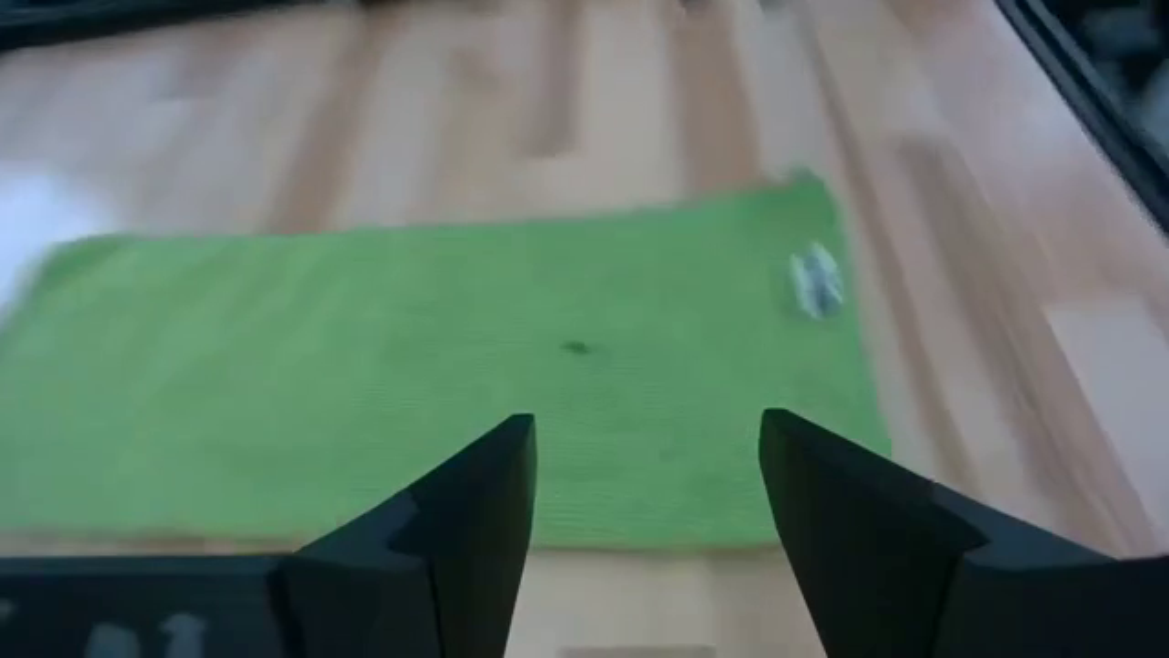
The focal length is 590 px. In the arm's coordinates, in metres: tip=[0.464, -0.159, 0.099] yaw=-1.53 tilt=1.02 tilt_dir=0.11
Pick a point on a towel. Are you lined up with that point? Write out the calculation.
Towel: pixel (441, 373)
Going straight down, the gripper lands at: (660, 590)
Gap right in the picture: about -0.084 m
Gap up in the picture: about 0.089 m
Picture right, in the arm's axes = (cos(yaw), sin(yaw)) = (cos(-1.53), sin(-1.53)) = (0.041, -0.999)
Picture up, in the arm's axes = (-sin(yaw), cos(yaw)) = (0.999, 0.041)
Move = gap right * picture right + gap up * picture up = -0.084 * (0.041, -0.999) + 0.089 * (0.999, 0.041) = (0.085, 0.088) m
New position = tip + move = (0.464, -0.159) + (0.085, 0.088) = (0.549, -0.071) m
Length of the move = sqrt(0.085^2 + 0.088^2) = 0.122 m
Lined up (within 0.02 m)? 0.122 >= 0.02, so no
